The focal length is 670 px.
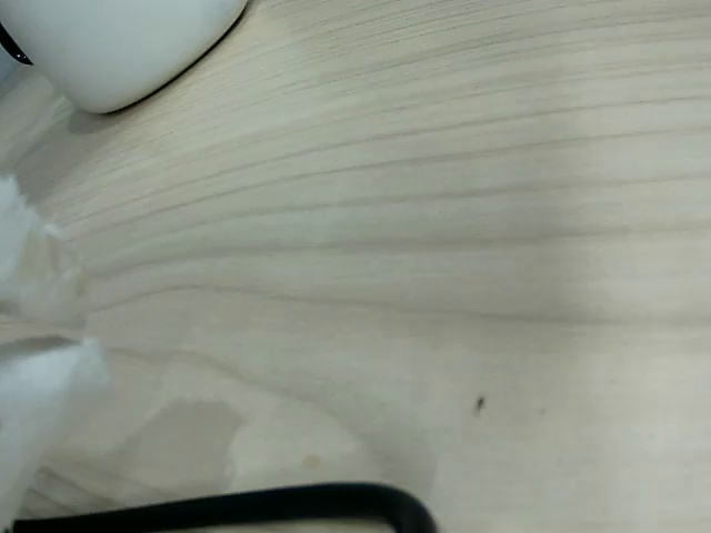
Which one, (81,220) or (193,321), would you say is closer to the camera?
(193,321)

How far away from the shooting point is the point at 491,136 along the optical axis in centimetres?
10.2

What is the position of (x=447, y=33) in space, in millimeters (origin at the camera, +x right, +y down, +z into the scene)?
(13, -52, 129)

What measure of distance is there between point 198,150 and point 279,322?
0.220 feet

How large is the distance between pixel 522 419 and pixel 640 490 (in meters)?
0.017

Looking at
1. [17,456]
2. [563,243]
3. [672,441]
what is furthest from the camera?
[17,456]

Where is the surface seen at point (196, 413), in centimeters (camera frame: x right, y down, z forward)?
(-2.8, 2.0, 9.3)

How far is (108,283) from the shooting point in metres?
0.129

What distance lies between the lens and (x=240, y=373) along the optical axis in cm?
9.4

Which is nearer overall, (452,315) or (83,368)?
(452,315)

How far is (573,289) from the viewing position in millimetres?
77

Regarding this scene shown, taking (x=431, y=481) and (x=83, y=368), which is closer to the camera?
(x=431, y=481)

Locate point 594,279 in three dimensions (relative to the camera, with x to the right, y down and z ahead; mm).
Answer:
(25, 0, 77)

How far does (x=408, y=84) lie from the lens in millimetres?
122

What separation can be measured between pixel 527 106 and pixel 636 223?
0.033 meters

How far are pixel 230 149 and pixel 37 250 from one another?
0.069 m

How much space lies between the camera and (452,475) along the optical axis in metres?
0.070

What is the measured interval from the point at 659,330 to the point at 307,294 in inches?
2.04

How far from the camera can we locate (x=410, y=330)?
85mm

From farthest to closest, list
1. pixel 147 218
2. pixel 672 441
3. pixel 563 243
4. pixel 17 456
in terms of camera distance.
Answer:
1. pixel 147 218
2. pixel 17 456
3. pixel 563 243
4. pixel 672 441

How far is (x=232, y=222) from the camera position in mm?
119

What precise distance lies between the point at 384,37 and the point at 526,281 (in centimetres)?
8.2

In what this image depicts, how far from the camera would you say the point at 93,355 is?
11.5 cm
